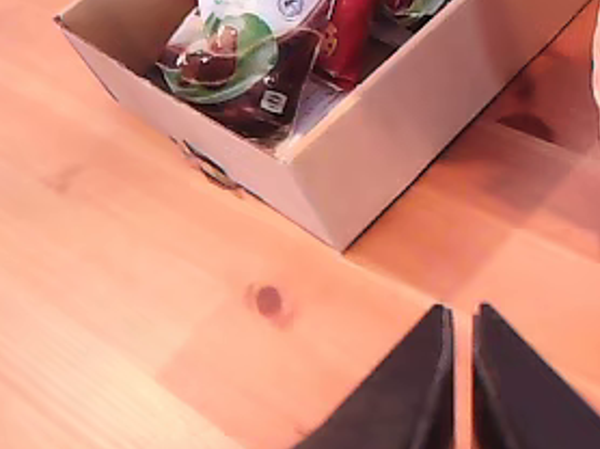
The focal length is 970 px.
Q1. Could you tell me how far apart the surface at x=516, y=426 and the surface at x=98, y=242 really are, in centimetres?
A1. It comes to 44.2 centimetres.

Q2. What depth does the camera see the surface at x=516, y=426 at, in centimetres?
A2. About 9.6 centimetres from the camera.

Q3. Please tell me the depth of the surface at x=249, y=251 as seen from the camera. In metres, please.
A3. About 0.476 metres from the camera.

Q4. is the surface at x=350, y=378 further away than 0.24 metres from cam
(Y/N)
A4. Y.

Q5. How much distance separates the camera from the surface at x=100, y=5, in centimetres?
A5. Its depth is about 53.0 centimetres.

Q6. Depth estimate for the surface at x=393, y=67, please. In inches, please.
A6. Somewhere near 15.9 inches.

